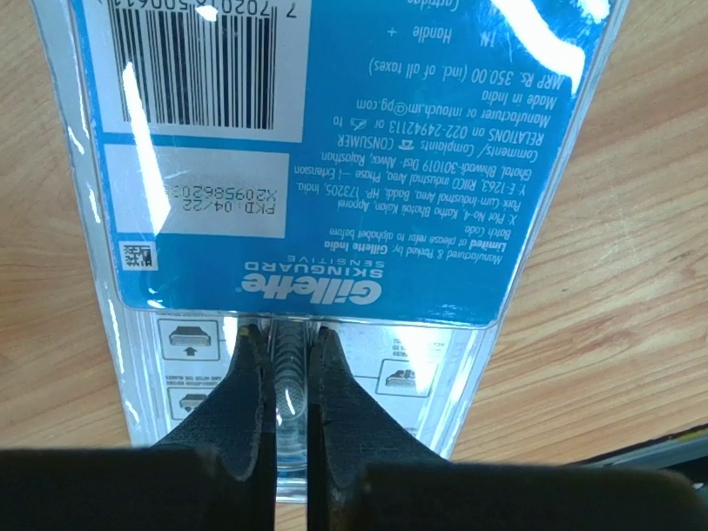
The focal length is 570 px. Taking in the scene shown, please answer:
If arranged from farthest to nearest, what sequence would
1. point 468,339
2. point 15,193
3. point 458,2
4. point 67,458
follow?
point 468,339 → point 15,193 → point 458,2 → point 67,458

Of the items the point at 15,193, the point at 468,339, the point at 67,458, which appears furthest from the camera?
the point at 468,339

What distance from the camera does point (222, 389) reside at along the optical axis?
97mm

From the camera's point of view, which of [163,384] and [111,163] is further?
[163,384]

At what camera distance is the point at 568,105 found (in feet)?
0.315

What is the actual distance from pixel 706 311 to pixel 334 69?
0.129 m

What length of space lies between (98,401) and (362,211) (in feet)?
0.372

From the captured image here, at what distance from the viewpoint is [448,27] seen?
0.087m

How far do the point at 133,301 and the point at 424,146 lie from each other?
0.217 feet

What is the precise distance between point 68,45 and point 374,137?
52 millimetres

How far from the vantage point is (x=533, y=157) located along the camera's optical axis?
0.101 metres

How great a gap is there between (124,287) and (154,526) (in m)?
0.090

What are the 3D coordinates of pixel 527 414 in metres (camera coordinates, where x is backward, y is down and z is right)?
(-0.186, 0.048, 0.055)

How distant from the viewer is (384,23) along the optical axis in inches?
3.37

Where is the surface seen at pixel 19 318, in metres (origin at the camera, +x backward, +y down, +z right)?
(-0.143, 0.014, -0.089)

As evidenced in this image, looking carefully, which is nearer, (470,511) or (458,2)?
(470,511)

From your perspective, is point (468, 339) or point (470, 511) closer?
point (470, 511)

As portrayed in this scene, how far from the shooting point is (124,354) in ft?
0.444

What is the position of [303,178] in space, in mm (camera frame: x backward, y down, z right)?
(-100, -15, -9)

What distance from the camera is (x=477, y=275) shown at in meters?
0.116

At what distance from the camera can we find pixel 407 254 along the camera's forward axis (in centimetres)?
11.2

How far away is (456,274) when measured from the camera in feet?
0.379

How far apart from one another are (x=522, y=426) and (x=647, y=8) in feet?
0.421
